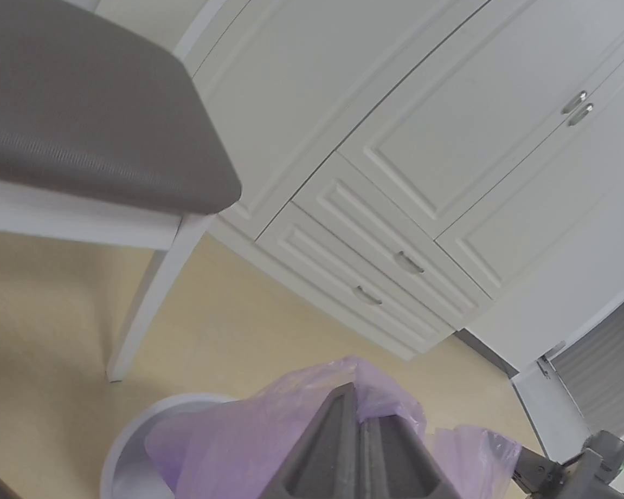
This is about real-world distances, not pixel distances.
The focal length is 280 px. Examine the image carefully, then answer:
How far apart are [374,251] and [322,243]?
0.512 feet

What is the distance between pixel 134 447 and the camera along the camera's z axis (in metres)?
0.226

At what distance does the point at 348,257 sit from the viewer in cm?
84.9

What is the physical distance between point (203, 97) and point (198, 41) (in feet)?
0.470

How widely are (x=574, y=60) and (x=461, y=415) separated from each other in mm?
1430

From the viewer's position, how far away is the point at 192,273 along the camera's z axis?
2.363 ft

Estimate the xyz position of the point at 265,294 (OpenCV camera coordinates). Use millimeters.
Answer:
(-144, 136, 857)

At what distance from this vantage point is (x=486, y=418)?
119.2 centimetres

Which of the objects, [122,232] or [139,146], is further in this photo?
[122,232]

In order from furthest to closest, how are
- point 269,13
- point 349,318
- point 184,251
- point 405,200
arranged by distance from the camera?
point 349,318 > point 405,200 > point 269,13 > point 184,251

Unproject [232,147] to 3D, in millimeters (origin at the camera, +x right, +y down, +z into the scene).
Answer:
(-213, -266, 714)

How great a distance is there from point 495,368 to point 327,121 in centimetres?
228.1

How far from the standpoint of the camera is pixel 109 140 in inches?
6.42

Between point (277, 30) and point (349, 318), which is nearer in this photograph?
point (277, 30)

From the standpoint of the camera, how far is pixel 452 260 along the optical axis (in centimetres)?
82.4

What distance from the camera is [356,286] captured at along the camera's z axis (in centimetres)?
90.4

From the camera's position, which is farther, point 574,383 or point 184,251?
point 574,383

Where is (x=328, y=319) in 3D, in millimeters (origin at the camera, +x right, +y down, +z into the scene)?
(54, 246, 969)

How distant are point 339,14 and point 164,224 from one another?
2.017 ft

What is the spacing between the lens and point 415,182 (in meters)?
0.713

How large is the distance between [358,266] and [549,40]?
86.2 cm

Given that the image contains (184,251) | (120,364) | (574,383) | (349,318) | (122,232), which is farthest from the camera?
(574,383)

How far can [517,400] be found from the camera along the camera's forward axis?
1.722 meters
